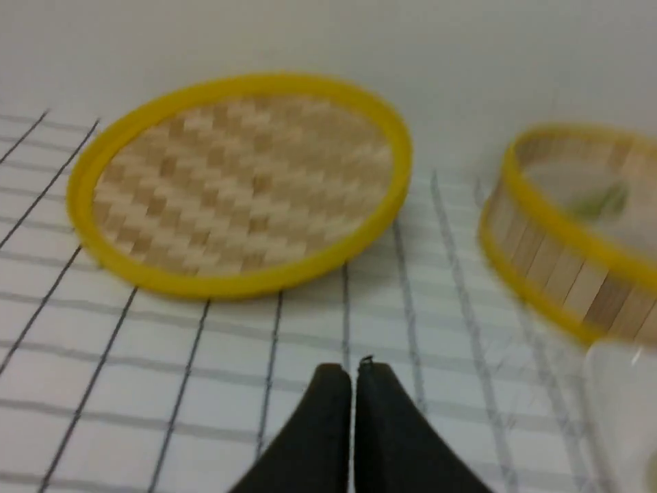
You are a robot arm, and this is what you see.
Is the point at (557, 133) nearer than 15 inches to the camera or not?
No

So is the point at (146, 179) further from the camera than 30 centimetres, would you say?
Yes

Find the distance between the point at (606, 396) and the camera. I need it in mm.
Close to 401 millimetres.

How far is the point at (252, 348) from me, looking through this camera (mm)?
It's 392 millimetres away.

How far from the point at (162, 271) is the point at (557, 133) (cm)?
About 40.5 centimetres.

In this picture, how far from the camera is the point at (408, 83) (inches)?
About 23.1 inches from the camera.

